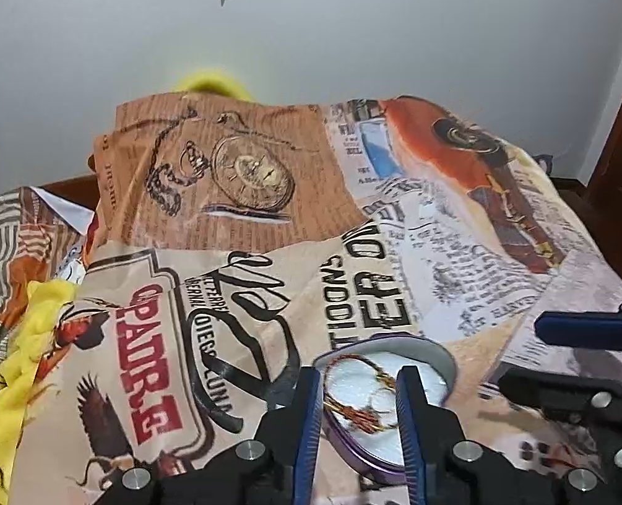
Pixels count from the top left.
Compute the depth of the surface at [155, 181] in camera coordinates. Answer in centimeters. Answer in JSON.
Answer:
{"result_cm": 46.3}
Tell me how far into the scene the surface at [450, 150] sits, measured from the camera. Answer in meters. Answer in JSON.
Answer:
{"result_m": 0.652}
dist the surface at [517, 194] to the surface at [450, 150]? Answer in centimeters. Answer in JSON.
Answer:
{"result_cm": 15.0}
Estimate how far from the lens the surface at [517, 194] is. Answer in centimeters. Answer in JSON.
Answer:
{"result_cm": 57.7}
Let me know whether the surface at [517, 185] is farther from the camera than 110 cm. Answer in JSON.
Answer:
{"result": false}
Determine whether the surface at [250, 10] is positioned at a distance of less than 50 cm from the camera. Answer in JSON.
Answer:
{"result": false}
